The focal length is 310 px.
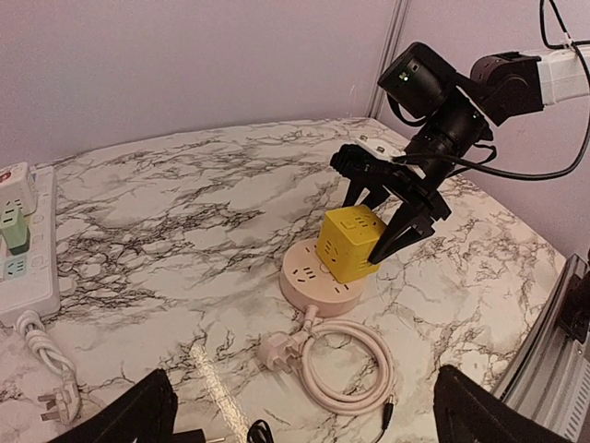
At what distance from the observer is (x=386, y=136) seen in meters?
0.824

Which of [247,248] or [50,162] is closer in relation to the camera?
[247,248]

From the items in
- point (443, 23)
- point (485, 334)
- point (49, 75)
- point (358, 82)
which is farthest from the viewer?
point (358, 82)

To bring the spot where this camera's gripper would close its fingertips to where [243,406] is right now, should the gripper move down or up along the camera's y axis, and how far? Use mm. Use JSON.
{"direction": "down", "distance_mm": 105}

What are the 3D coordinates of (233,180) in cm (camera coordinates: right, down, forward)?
(-11.3, -8.0, 51.6)

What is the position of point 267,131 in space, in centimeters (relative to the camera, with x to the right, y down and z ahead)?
(-7.7, -22.4, 70.2)

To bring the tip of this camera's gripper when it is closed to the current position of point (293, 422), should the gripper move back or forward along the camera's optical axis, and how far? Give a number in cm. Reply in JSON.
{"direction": "forward", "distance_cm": 14.7}

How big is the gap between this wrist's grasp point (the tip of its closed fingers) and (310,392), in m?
0.199

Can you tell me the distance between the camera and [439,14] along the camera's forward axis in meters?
0.663

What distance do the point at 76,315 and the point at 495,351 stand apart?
1.644ft

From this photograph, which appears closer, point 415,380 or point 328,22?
point 415,380

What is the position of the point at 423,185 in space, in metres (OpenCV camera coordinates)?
(0.121, -0.041, 0.289)

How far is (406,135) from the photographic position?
2.895 ft

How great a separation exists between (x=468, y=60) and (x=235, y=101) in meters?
0.607

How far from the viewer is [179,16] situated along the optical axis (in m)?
0.474

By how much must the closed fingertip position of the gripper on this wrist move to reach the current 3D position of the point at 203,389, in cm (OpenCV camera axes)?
(-8.9, 9.3, 15.5)

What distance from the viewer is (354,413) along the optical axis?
254 mm

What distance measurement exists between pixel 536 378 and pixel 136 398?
44.5 cm

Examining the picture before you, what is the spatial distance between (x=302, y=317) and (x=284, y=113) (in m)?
0.592

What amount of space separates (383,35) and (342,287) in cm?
80.2

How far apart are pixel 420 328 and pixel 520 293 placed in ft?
0.749

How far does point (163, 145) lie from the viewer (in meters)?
0.577

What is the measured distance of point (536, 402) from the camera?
266mm

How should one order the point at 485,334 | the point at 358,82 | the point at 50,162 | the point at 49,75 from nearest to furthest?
1. the point at 485,334
2. the point at 49,75
3. the point at 50,162
4. the point at 358,82

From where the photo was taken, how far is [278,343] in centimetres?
28.3

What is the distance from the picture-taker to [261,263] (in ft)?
1.254

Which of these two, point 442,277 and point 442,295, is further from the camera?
point 442,277
